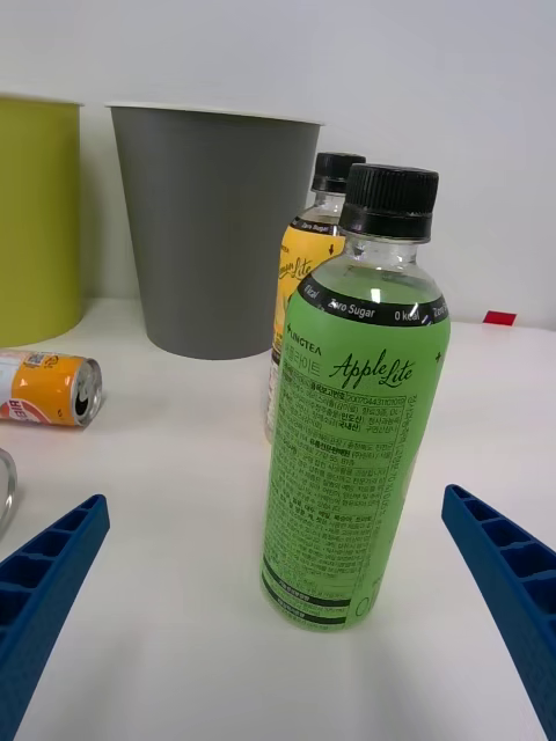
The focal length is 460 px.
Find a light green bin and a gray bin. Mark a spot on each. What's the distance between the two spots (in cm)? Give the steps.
Light green bin: at (38, 221), depth: about 42.8 cm
Gray bin: at (209, 233), depth: about 40.3 cm
Offset in the image plane: about 16.7 cm
Depth offset = 42.8 - 40.3 = 2.5 cm
Total distance = sqrt(offset in the image plane^2 + depth offset^2) = sqrt(16.7^2 + 2.5^2) = 16.9 cm
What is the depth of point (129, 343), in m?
0.492
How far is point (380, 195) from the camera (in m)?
0.145
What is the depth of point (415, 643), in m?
0.219
